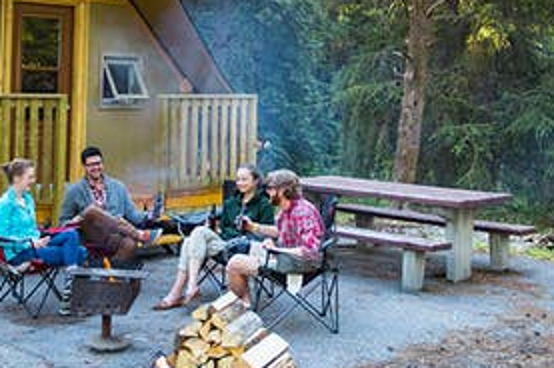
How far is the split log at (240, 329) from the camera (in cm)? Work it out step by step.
Edge pixels: (221, 346), (259, 316)
Physical size ≈ 27.4 cm
Size in the image = √((259 − 221)² + (346 − 316)²) = 48 px
Focal length ≈ 930 px
Depth = focal length × physical size ÷ size in the image = 930 × 27.4 ÷ 48 = 530.9 cm
